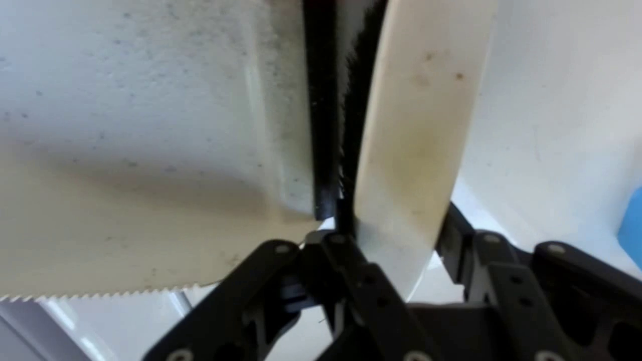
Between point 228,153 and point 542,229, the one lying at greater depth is point 542,229.
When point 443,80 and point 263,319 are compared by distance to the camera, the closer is point 263,319.
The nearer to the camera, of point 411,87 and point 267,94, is point 411,87.
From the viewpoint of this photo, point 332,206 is 231 mm away.
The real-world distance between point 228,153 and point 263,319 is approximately 119 mm.
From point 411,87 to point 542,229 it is 225 mm.
